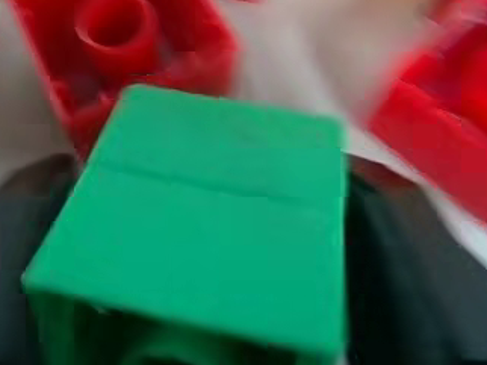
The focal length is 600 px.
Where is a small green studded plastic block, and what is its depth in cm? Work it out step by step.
Location: (194, 274)
Opposite edges: (35, 254), (345, 314)
Size in pixels = √((345 − 35)² + (314 − 254)²) = 316 px
Physical size ≈ 3.3 cm
Distance = focal length × physical size / size in pixels = 600 × 3.3 / 316 = 6.3 cm
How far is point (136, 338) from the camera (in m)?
0.07
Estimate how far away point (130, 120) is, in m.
0.08
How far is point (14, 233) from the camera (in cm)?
7.2
